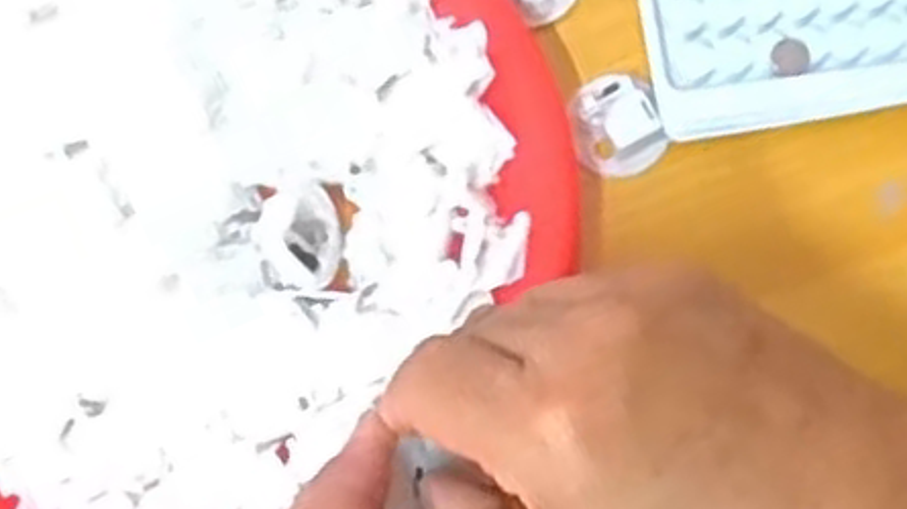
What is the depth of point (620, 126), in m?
0.40
